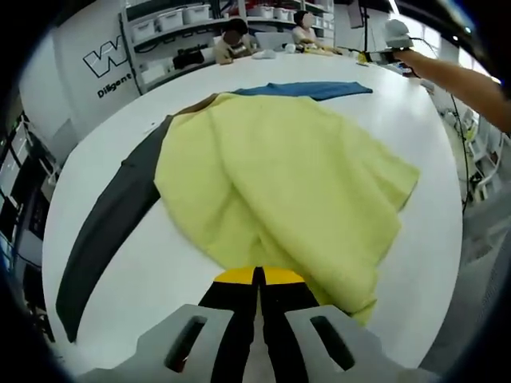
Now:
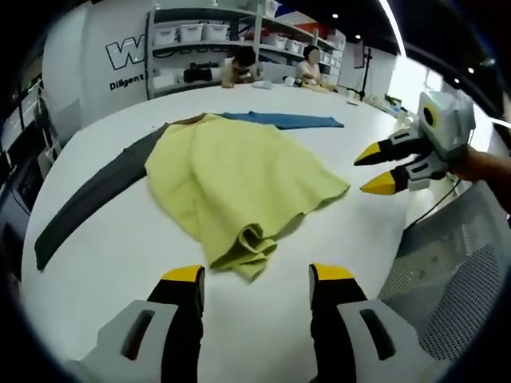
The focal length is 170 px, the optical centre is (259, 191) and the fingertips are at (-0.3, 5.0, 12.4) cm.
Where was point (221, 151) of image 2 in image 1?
[261, 141]
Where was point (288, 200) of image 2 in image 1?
[377, 203]
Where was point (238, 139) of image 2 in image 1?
[273, 119]
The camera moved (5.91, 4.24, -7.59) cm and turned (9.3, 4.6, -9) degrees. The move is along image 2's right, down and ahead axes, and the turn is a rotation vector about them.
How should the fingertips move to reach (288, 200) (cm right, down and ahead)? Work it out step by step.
Same point in image 1: (377, 203)
Lens distortion: too large to triangulate
Depth ≈ 20.1 cm
Right of the camera = (x − centre x) × depth ÷ focal length = (288 − 259) × 20.1 ÷ 170 = 3.4 cm
Down from the camera = (y − centre y) × depth ÷ focal length = (200 − 191) × 20.1 ÷ 170 = 1.1 cm
Offset = (right, down, depth) − fingertips = (3.4, 1.1, 20.1) − (-0.3, 5.0, 12.4) = (3.7, -3.9, 7.7) cm
Between the fingers? no
